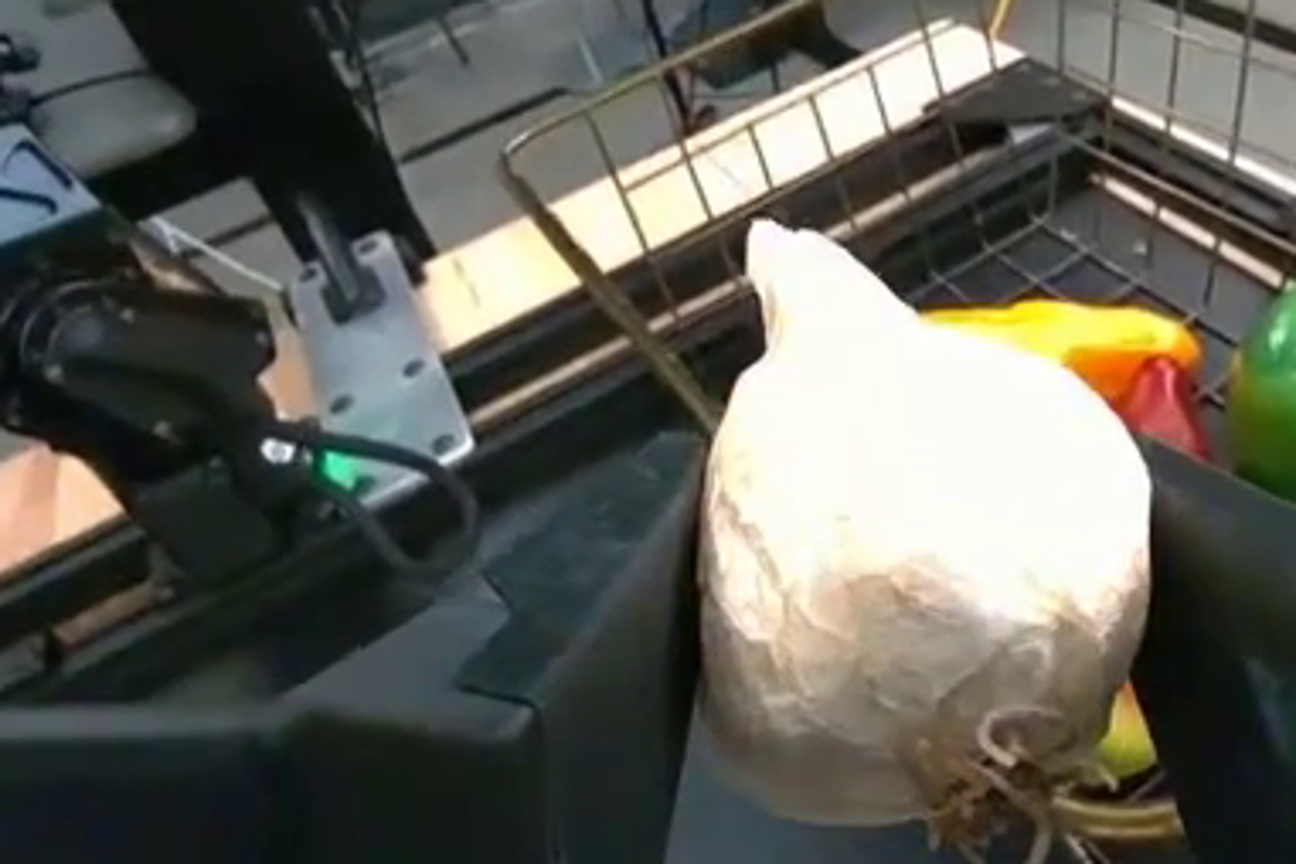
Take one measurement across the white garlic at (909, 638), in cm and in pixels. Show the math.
Real size ≈ 4.3 cm
Edge pixels: (876, 824), (964, 332)
Apparent size = √((964 - 876)² + (824 - 332)²) = 500 px
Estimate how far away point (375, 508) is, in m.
0.388
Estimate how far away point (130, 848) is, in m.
0.035
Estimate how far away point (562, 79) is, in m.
2.721
